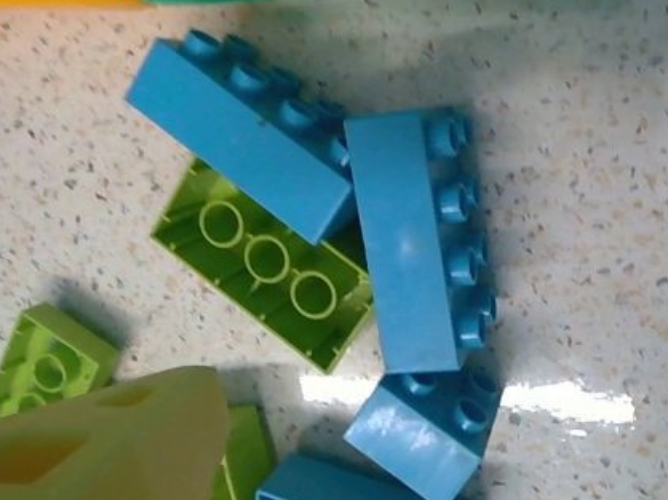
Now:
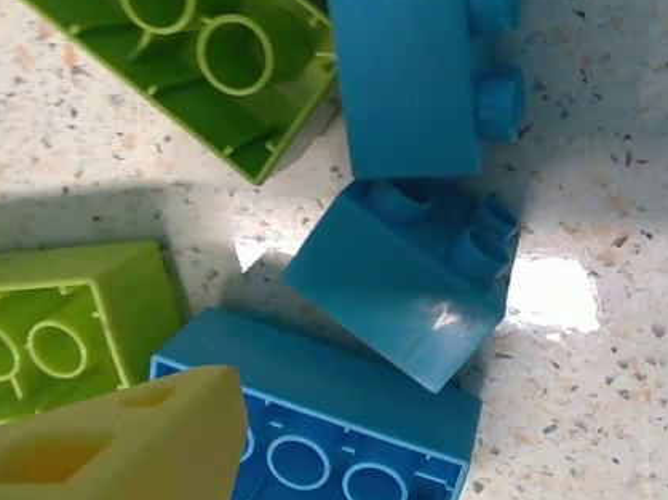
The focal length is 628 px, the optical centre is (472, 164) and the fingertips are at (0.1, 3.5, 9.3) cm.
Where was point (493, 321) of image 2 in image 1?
[477, 462]
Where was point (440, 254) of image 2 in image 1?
[443, 417]
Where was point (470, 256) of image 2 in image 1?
[461, 419]
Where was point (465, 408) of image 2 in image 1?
out of view
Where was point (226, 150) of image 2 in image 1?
[307, 353]
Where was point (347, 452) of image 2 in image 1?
out of view
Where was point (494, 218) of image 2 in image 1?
[480, 388]
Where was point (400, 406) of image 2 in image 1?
out of view
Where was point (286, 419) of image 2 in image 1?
out of view
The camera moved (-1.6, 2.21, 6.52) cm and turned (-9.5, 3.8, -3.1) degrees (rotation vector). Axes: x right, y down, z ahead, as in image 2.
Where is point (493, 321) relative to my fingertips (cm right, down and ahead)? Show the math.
Match in image 1: (477, 462)
Lens distortion: small
Without the rotation = (477, 462) rotated by (9.5, -3.8, 3.1) degrees = (424, 342)
Disparity in x = 424 − 493 = -69 px
Pixels from centre = 424 − 472 = -48 px
Depth = (focal length × move right − pixels from centre × move ahead) ÷ disparity = (628 × (-1.6) − (-48) × 6.52) ÷ (-69) = (-1004.8 − (-312.96)) ÷ (-69) = -691.84 ÷ (-69) = 10.0 cm
Right of the camera = (x − centre x) × depth ÷ focal length = (493 − 472) × 10.0 ÷ 628 = 0.3 cm
Down from the camera = (y − centre y) × depth ÷ focal length = (321 − 164) × 10.0 ÷ 628 = 2.5 cm
From the fingertips = (right, down, depth) − fingertips = (0.3, 2.5, 10.0) − (0.1, 3.5, 9.3) = (0.2, -1.0, 0.7) cm
Between the fingers? maybe
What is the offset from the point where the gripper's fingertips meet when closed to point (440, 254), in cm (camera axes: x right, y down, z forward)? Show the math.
Match in image 1: (443, 417)
Lens distortion: small
Without the rotation = (443, 417) rotated by (9.5, -3.8, 3.1) degrees = (393, 301)
Disparity in x = 393 − 440 = -47 px
Pixels from centre = 393 − 472 = -79 px
Depth = (focal length × move right − pixels from centre × move ahead) ÷ disparity = (628 × (-1.6) − (-79) × 6.52) ÷ (-47) = (-1004.8 − (-515.08)) ÷ (-47) = -489.72 ÷ (-47) = 10.4 cm
Right of the camera = (x − centre x) × depth ÷ focal length = (440 − 472) × 10.4 ÷ 628 = -0.5 cm
Down from the camera = (y − centre y) × depth ÷ focal length = (254 − 164) × 10.4 ÷ 628 = 1.5 cm
From the fingertips = (right, down, depth) − fingertips = (-0.5, 1.5, 10.4) − (0.1, 3.5, 9.3) = (-0.6, -2.0, 1.1) cm
Between the fingers? no
